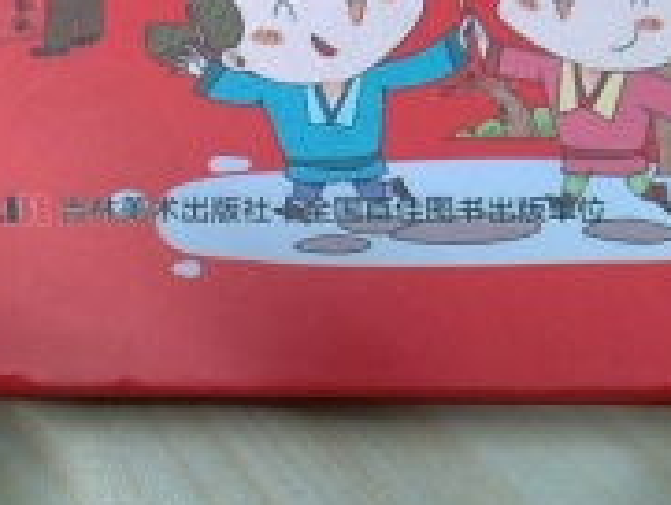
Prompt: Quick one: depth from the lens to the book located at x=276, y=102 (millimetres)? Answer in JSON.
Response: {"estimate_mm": 96}

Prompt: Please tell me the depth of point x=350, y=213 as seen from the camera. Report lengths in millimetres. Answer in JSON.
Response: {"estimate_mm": 92}

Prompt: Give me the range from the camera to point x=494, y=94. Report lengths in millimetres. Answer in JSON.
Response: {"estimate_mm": 98}

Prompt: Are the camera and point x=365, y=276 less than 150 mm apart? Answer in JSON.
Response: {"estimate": true}

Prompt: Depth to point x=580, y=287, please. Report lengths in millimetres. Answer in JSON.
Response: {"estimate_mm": 91}

